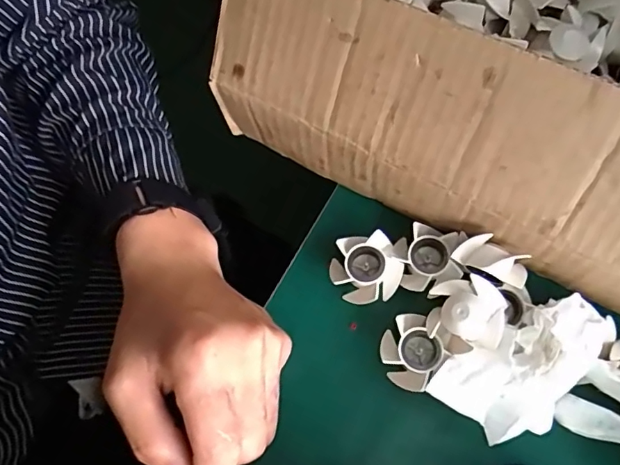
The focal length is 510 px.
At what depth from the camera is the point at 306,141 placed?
0.312 metres

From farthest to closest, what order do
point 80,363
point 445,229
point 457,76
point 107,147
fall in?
point 80,363, point 107,147, point 445,229, point 457,76

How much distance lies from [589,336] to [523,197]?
3.36 inches

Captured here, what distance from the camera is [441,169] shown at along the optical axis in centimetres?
26.7

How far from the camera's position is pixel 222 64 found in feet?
0.992

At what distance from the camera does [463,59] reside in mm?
235

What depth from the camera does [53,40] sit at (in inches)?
14.16

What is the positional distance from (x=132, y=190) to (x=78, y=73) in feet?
0.317

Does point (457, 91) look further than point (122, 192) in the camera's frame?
No

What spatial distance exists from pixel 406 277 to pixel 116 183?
7.50 inches

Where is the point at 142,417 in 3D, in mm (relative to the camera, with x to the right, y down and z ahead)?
(-81, 89, 253)

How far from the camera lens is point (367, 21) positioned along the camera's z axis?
0.253 metres

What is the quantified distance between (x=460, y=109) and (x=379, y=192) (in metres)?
0.086

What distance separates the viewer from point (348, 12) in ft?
0.835

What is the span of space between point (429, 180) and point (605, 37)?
6.24 inches

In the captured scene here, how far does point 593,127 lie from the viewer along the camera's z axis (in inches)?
8.81

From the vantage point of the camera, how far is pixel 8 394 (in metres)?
0.423

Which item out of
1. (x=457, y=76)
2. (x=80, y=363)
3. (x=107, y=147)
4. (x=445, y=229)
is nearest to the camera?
(x=457, y=76)

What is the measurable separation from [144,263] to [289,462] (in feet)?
0.465

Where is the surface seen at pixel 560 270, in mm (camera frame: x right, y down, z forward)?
(143, 22, 283)

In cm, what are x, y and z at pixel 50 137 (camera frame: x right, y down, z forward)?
(-18.6, -6.8, 38.0)

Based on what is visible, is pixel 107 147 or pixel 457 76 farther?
pixel 107 147
